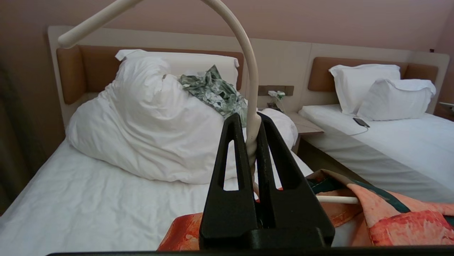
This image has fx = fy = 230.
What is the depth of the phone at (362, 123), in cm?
159.8
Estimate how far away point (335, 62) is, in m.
2.007
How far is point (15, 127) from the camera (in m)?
1.267
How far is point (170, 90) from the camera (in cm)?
94.0
